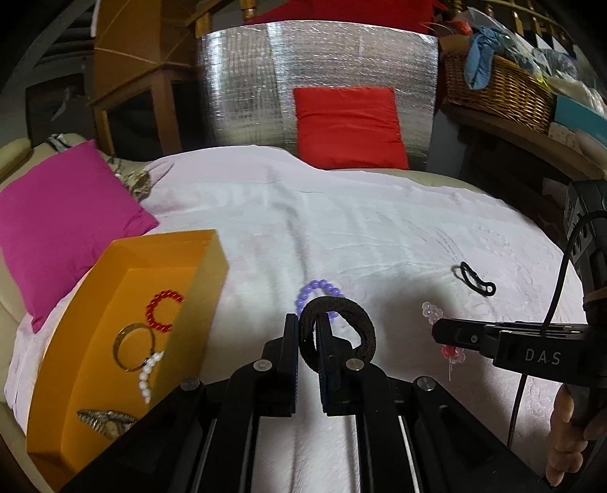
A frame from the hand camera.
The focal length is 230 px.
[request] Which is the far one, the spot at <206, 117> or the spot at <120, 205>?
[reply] The spot at <206, 117>
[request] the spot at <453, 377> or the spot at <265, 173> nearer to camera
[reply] The spot at <453, 377>
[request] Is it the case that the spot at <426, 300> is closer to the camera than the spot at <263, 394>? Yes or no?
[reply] No
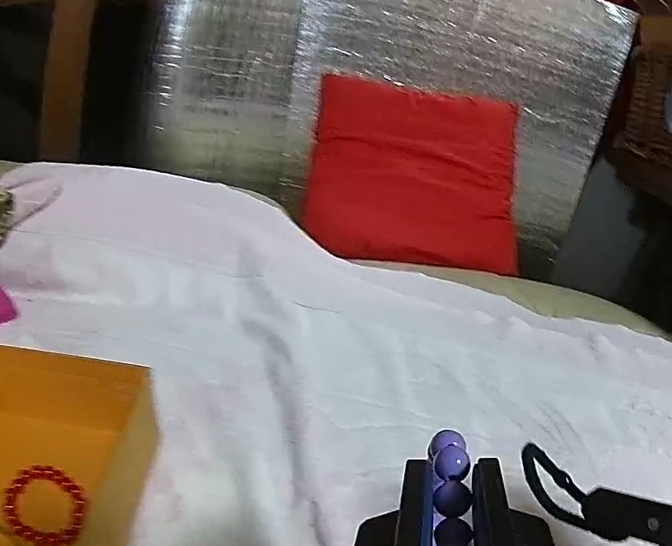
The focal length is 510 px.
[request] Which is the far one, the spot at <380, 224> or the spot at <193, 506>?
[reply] The spot at <380, 224>
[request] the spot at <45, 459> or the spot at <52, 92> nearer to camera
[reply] The spot at <45, 459>
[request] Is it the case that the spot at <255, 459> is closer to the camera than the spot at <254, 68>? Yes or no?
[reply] Yes
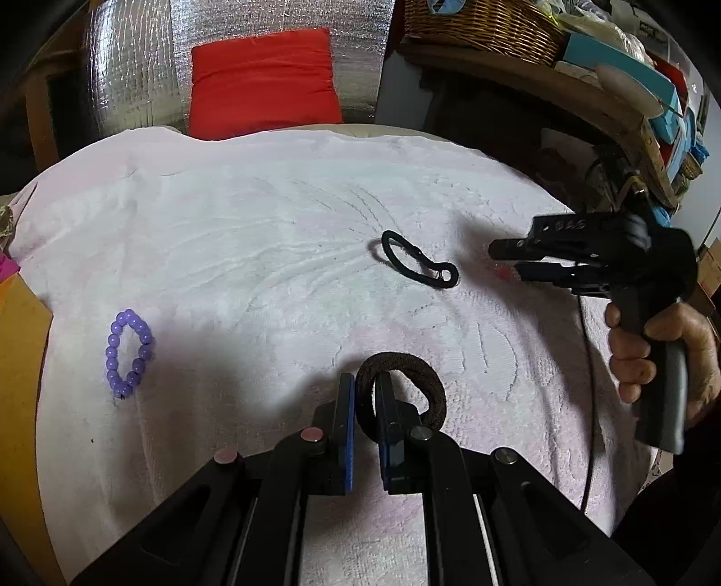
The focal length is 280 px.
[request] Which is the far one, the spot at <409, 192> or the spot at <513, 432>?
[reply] The spot at <409, 192>
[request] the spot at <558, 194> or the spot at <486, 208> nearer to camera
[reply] The spot at <486, 208>
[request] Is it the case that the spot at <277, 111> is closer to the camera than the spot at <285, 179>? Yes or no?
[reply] No
